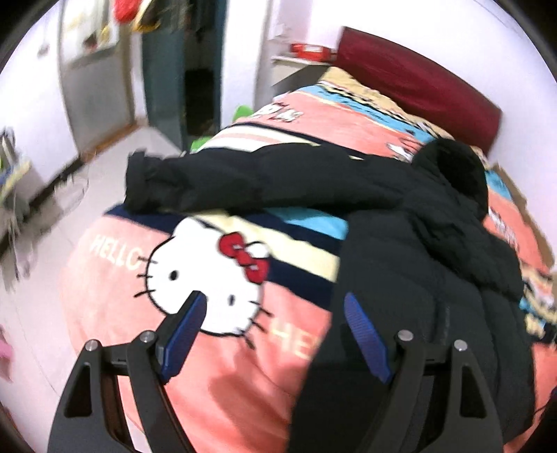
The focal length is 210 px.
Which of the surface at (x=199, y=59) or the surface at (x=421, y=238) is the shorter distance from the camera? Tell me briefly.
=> I'd say the surface at (x=421, y=238).
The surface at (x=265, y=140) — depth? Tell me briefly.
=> About 478 millimeters from the camera.
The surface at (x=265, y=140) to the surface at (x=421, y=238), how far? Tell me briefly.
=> Looks like 398 millimeters.
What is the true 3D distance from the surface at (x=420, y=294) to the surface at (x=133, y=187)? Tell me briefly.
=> Around 380 millimeters, point to point.
